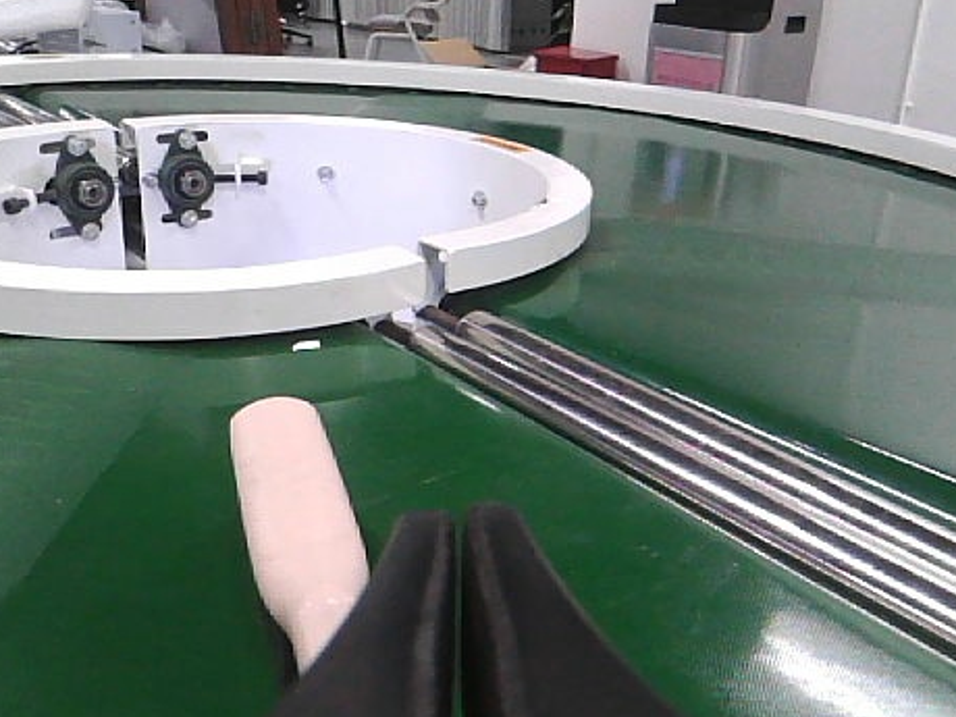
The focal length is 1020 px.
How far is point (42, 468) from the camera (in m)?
0.49
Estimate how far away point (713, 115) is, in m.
1.47
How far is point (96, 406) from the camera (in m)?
0.56
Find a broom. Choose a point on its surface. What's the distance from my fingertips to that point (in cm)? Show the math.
Where the fingertips would meet: pixel (456, 583), depth: about 12.0 cm
Broom: pixel (294, 516), depth: about 35.7 cm
Ahead = object depth - fingertip depth = 35.7 - 12.0 = 23.7 cm
Right of the fingertips: about -5.6 cm
Down from the fingertips: about 3.6 cm
Total distance = sqrt(ahead^2 + right^2 + down^2) = sqrt(23.7^2 + (-5.6)^2 + 3.6^2) = 24.6 cm
